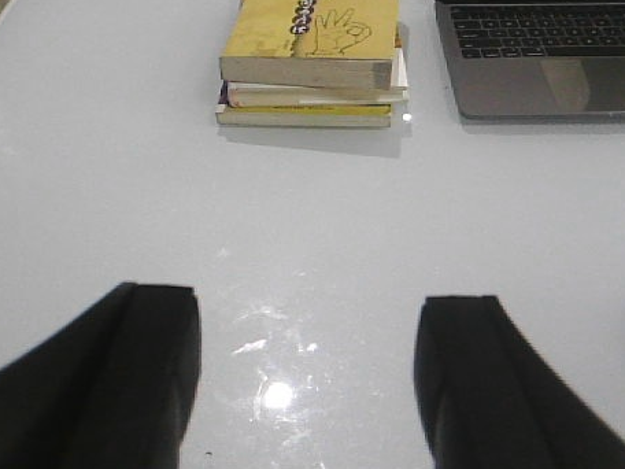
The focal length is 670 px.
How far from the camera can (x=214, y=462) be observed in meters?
0.380

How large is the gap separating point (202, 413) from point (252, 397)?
3.0 cm

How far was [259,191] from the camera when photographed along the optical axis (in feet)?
1.736

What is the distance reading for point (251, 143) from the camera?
57.1 centimetres

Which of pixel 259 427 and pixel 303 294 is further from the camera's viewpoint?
pixel 303 294

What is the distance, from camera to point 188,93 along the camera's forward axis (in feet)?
2.040

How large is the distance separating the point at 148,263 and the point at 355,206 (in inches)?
6.25

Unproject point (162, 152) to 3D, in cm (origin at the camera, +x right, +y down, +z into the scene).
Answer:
(-12.6, -6.9, 56.3)

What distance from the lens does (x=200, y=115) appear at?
1.962 feet

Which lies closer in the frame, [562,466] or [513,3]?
[562,466]

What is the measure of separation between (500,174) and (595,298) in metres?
0.128

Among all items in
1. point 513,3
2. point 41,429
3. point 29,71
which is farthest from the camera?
point 513,3

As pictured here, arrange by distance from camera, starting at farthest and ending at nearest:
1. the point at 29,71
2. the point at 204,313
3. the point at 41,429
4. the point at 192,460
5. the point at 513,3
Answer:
1. the point at 513,3
2. the point at 29,71
3. the point at 204,313
4. the point at 192,460
5. the point at 41,429

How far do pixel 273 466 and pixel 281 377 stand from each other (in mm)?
54

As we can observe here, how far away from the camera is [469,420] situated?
0.084 meters

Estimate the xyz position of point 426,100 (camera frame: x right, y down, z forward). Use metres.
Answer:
(0.105, -0.122, 0.608)

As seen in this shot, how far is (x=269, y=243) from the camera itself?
490mm

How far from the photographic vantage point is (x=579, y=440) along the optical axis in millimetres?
81

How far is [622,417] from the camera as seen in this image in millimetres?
394

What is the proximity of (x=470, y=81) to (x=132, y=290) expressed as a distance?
0.548 m

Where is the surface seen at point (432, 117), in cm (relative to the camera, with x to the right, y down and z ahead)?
(10.6, -10.4, 59.0)

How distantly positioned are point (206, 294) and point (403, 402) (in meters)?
0.149

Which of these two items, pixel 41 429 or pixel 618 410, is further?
pixel 618 410
